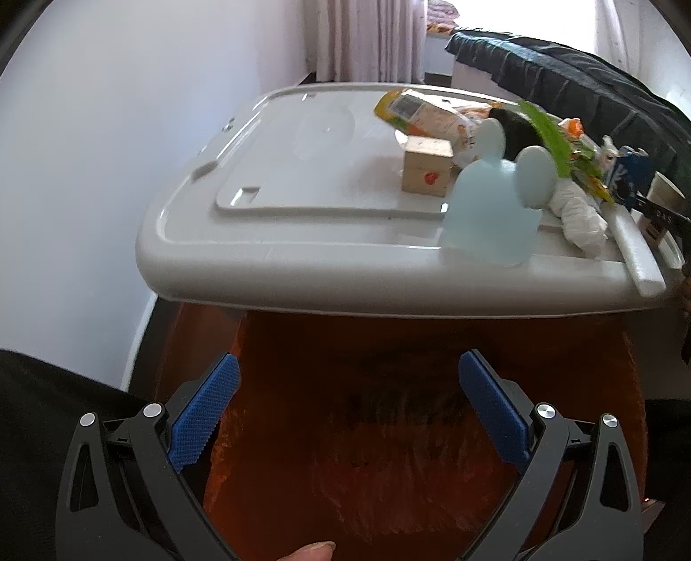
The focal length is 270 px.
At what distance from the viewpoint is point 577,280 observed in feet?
0.441

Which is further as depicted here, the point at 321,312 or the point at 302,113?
the point at 302,113

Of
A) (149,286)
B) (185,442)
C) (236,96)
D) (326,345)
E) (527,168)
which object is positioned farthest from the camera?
(236,96)

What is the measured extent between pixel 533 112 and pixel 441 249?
161mm

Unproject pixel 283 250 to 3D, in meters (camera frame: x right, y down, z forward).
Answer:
(-0.037, -0.018, 0.159)

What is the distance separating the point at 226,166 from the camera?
243mm

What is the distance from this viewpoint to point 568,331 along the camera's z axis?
19.3 cm

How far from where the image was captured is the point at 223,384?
9.8 cm

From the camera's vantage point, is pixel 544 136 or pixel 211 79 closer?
pixel 544 136

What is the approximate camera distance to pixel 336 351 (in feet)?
0.843

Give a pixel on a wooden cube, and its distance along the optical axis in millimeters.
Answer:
[426,172], 178 millimeters

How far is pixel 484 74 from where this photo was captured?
75.8 centimetres

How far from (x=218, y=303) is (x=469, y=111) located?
31.1cm

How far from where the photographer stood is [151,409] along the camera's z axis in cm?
6.2

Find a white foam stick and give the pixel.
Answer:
[637,254]

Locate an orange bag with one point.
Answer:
[392,434]

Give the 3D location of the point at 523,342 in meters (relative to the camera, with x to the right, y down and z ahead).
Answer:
(0.174, 0.061, 0.220)

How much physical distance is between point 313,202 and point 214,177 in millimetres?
120

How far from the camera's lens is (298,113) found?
12.83 inches

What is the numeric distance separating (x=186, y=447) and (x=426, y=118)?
0.866ft
